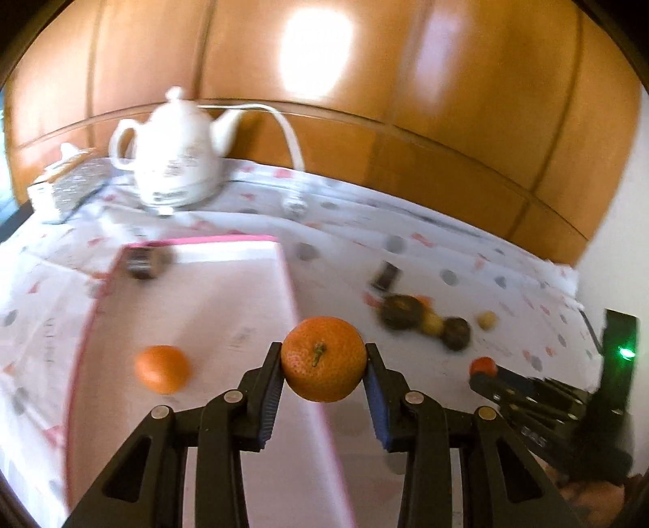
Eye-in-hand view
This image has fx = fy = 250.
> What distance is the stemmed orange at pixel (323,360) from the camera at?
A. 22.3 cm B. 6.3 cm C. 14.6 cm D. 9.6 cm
D
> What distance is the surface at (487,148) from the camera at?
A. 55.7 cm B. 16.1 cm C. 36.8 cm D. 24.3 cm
C
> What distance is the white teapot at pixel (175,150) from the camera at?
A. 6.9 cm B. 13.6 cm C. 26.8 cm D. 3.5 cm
C
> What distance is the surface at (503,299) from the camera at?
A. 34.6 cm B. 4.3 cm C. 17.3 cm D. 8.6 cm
A
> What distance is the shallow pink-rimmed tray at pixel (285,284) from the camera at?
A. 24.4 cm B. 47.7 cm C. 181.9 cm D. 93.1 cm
A
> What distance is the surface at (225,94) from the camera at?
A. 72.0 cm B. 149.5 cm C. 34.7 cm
C
